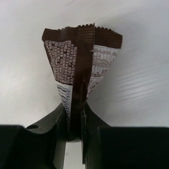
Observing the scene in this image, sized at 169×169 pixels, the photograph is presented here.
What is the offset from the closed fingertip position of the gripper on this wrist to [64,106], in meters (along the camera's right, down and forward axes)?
(-0.006, -0.001, -0.039)

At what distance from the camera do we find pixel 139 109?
0.147m

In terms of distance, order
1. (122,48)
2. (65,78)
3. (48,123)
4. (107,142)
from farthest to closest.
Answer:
1. (122,48)
2. (65,78)
3. (48,123)
4. (107,142)

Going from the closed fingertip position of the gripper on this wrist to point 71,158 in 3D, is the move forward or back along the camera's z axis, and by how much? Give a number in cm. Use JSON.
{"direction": "forward", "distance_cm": 3.8}

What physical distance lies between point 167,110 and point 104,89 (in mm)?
67

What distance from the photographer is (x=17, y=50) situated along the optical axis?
0.157 meters

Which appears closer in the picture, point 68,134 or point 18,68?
point 68,134

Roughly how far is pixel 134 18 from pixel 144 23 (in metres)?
0.010

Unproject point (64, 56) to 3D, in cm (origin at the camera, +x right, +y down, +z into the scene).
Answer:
(-1.4, -2.0, 9.7)

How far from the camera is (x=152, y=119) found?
0.147 meters

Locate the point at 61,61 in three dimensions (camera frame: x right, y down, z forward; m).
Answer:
(-0.016, -0.016, 0.098)

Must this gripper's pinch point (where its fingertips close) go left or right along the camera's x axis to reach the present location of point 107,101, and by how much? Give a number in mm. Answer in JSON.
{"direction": "right", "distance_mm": 36}

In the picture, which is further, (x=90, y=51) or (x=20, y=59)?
(x=20, y=59)

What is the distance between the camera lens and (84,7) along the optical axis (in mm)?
130

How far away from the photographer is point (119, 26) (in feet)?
0.422

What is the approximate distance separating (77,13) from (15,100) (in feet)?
0.430

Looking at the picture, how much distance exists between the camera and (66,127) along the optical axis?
110mm

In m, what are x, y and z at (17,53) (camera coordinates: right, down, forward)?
(-0.078, -0.036, 0.158)

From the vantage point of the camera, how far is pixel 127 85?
143 mm

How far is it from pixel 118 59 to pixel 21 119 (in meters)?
0.148

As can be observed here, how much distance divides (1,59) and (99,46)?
131mm

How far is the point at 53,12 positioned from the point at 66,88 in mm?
84

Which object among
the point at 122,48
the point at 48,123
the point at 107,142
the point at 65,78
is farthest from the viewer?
the point at 122,48

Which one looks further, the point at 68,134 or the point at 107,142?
the point at 68,134

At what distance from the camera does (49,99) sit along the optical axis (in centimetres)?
16.7

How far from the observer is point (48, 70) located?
156 mm

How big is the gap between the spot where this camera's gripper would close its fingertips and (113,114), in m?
0.046
